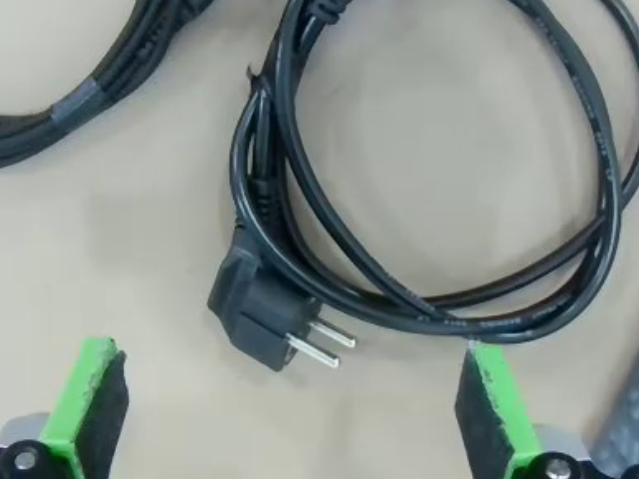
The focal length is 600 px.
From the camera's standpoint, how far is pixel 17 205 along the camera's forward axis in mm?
222

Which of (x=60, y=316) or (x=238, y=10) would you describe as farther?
(x=60, y=316)

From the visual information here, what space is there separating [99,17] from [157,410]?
6.38 inches

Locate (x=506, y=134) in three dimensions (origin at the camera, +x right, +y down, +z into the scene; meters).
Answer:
(0.071, -0.039, 0.219)

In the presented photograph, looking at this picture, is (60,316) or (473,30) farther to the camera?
(60,316)

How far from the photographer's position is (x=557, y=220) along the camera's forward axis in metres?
0.23

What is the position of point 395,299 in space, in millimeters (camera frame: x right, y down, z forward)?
(27, 22, 213)

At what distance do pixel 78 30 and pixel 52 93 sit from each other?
0.086 ft

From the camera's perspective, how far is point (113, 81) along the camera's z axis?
0.20 metres

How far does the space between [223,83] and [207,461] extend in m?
0.16

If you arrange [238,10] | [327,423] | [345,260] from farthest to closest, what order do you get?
[327,423] → [345,260] → [238,10]

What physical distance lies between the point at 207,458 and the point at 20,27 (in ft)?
0.65

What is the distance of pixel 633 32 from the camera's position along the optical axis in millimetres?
203

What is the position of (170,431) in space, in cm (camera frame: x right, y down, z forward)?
(-6.5, 8.5, 25.0)

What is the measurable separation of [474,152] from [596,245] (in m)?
0.06

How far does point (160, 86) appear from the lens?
0.693 feet

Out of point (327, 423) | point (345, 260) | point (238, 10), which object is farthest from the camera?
point (327, 423)

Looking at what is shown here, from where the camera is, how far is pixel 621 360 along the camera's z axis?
0.25m

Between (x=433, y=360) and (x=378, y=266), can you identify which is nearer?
(x=378, y=266)

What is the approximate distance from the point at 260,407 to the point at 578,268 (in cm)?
14.2

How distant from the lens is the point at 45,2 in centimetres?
20.1

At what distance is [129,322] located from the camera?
0.24m

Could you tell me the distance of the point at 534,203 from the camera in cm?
22.7
